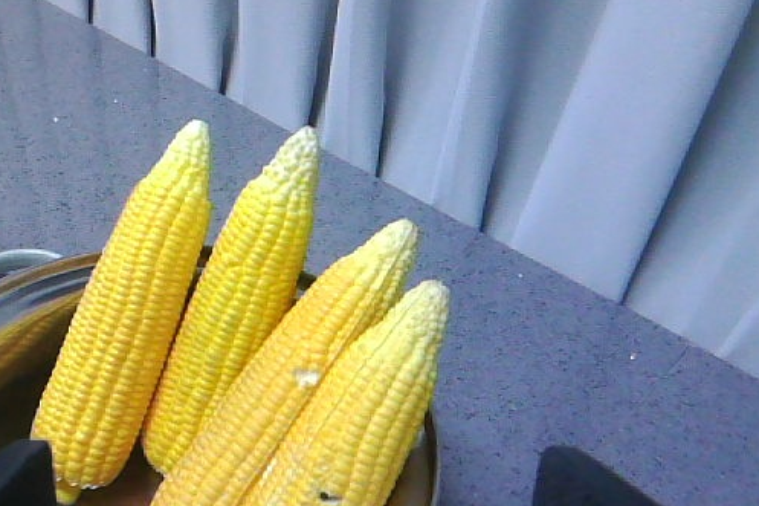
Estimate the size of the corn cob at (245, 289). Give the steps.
Actual size ≈ 17.6 cm
Edge pixels: (163, 471), (315, 135)
Size in pixels = √((315 − 163)² + (471 − 135)²) = 369 px
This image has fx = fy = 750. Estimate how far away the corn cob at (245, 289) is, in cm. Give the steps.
Distance from the camera = focal length × actual size / size in pixels = 750 × 17.6 / 369 = 35.8 cm
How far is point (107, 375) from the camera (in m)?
0.350
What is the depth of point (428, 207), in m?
0.694
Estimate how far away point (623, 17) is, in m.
0.501
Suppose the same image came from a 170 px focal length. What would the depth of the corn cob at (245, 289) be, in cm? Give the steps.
Distance from the camera = focal length × actual size / size in pixels = 170 × 17.6 / 369 = 8.1 cm
